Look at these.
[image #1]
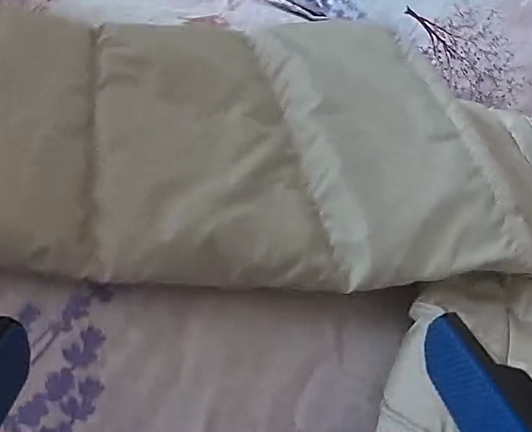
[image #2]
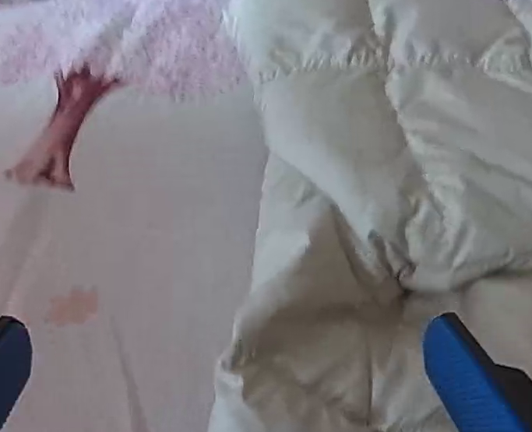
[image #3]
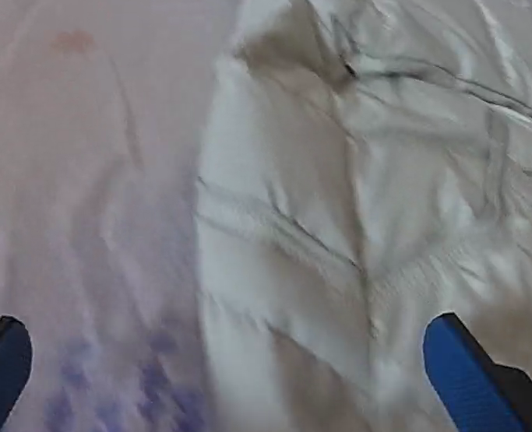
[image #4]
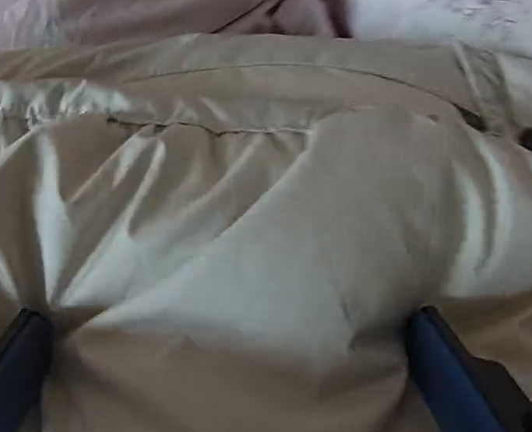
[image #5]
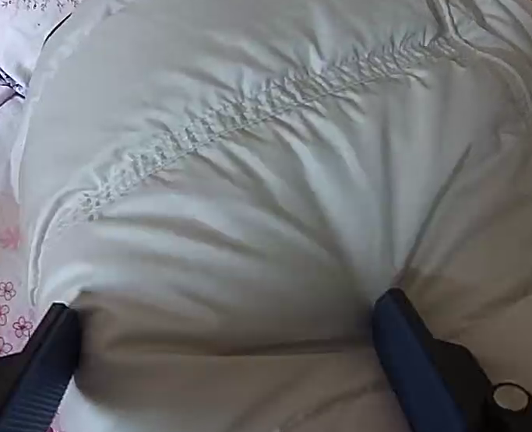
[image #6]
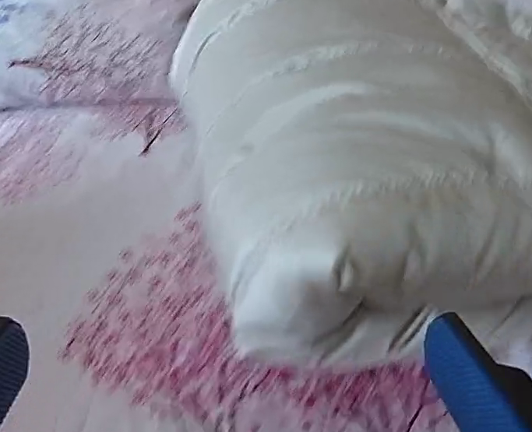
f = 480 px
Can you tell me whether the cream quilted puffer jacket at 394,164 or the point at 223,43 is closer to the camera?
the cream quilted puffer jacket at 394,164
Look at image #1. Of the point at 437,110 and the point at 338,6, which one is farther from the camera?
the point at 338,6
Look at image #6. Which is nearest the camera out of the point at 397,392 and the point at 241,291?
the point at 241,291
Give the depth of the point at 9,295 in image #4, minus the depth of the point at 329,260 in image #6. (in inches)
-1.5 inches
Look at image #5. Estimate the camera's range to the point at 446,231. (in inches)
4.8 inches
